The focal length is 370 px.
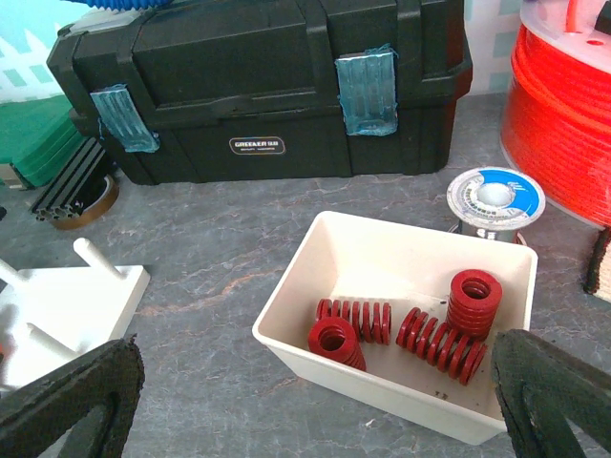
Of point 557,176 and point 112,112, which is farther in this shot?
point 112,112

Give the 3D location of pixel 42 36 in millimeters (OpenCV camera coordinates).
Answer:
(-404, -296, 569)

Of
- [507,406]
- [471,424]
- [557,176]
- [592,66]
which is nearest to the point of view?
[507,406]

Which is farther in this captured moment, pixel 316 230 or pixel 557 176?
pixel 557 176

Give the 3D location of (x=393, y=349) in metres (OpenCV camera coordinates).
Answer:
(0.065, 0.088, 0.265)

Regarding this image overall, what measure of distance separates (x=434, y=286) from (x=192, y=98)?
278mm

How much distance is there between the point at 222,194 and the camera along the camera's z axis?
434 mm

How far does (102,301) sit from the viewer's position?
1.120 feet

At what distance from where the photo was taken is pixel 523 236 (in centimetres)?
31.0

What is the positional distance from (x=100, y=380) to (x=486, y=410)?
23.2 cm

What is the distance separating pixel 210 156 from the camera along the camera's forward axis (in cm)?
41.5

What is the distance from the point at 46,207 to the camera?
43.5cm

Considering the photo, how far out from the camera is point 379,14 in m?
0.28

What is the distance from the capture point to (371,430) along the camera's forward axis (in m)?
0.23

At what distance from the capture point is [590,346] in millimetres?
241

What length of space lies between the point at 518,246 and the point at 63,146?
0.61 meters

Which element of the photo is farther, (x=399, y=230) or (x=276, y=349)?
(x=399, y=230)

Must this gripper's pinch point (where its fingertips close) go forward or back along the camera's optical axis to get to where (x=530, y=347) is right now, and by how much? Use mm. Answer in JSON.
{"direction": "back", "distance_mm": 17}

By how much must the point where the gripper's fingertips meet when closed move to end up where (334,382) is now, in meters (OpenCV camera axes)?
(0.019, 0.064, 0.136)

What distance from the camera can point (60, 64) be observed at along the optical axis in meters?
0.35

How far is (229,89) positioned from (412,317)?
0.25 metres

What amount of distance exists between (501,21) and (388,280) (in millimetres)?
359

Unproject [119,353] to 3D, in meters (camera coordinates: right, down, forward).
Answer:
(-0.043, 0.030, 0.086)

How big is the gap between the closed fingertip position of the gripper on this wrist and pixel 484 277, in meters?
0.18

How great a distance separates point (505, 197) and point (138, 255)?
1.146 ft

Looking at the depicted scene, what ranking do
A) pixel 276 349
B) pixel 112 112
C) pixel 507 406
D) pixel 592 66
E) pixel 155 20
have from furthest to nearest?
pixel 112 112
pixel 155 20
pixel 592 66
pixel 276 349
pixel 507 406

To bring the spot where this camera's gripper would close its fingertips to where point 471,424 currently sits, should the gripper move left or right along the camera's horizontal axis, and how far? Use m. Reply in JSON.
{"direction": "right", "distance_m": 0.084}
